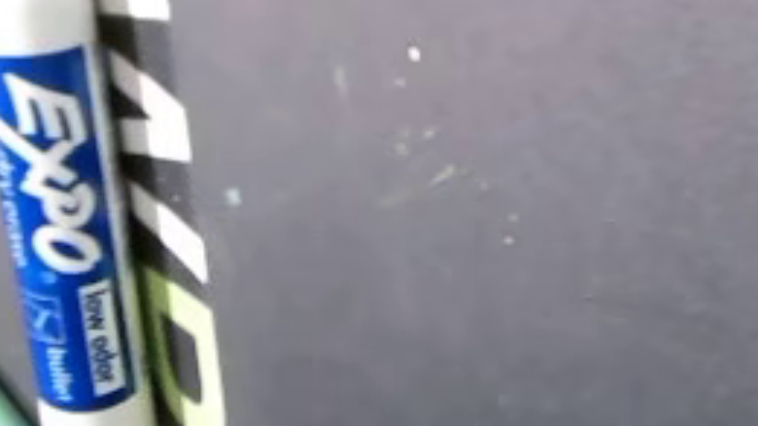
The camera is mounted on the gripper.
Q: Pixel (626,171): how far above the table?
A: Roughly 0 mm.
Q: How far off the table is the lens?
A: Roughly 73 mm.
